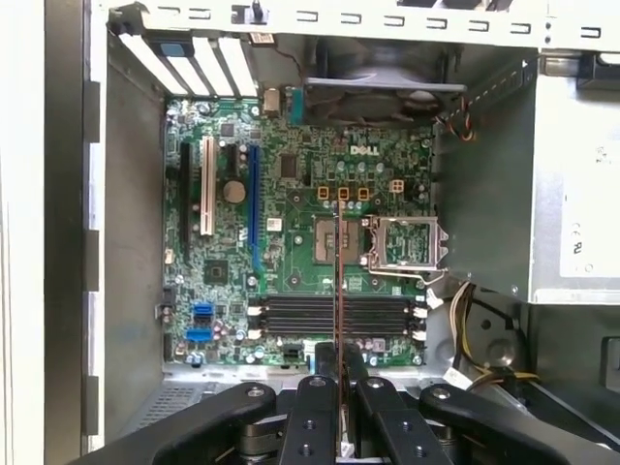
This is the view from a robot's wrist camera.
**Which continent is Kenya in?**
Kenya is in Africa.

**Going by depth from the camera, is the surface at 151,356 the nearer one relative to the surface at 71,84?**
nope

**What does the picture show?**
A black gripper reaches into an open metal desktop computer case with a green motherboard, a fan and a power supply inside.

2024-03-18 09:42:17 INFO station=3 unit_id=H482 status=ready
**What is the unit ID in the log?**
The unit ID is H482.

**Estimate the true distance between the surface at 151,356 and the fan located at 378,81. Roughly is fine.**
around 11 in

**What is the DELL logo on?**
The DELL logo is on the green circuit board.

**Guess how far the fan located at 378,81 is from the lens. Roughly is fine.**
around 8 in

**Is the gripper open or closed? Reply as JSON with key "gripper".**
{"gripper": "closed"}

